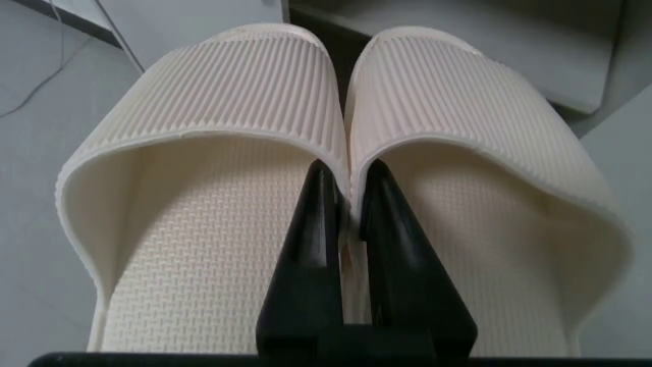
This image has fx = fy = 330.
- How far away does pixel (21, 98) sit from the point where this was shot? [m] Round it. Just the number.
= 1.07
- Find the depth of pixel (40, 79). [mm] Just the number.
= 1106
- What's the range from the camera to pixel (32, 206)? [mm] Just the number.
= 895
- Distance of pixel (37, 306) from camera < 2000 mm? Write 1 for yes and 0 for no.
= 1
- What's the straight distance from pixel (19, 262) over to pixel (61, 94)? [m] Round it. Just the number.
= 0.54
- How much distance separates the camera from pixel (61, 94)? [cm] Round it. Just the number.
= 107
